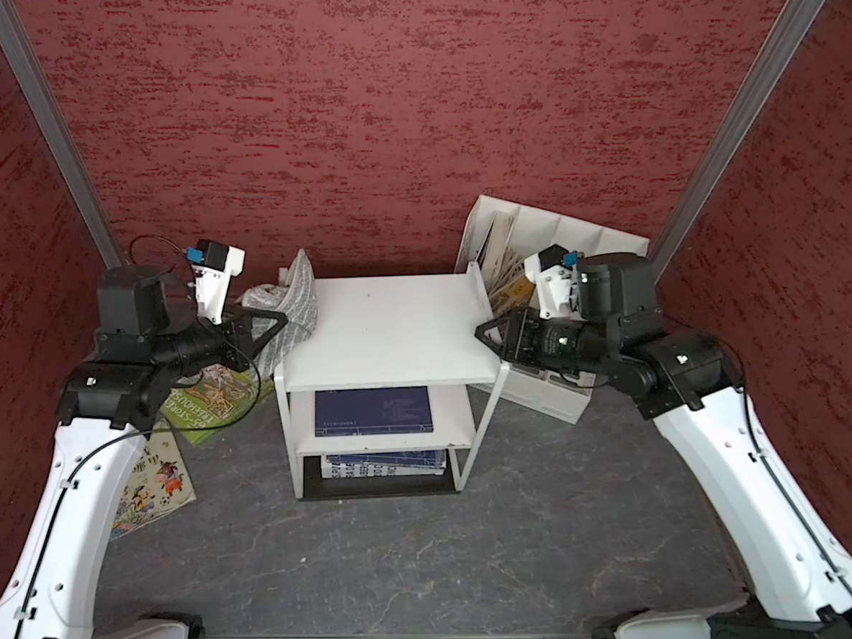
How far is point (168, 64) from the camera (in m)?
0.856
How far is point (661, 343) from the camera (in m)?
0.478
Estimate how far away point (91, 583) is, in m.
0.426
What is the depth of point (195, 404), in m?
1.018
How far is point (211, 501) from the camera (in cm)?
92.6
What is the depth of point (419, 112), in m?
0.913
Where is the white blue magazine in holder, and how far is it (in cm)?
(490, 222), 103.8 cm
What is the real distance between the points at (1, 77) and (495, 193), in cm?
87.2
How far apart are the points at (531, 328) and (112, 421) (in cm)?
44.7
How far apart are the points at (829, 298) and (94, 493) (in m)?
0.975
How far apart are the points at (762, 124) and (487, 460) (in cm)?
74.1
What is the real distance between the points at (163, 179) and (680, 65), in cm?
94.0
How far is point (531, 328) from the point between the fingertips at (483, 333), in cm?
10.5
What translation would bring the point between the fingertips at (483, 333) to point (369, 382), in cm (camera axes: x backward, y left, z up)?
4.0, 15.3, -6.2
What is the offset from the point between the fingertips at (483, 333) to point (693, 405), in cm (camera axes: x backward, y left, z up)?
25.7, -11.8, -6.9
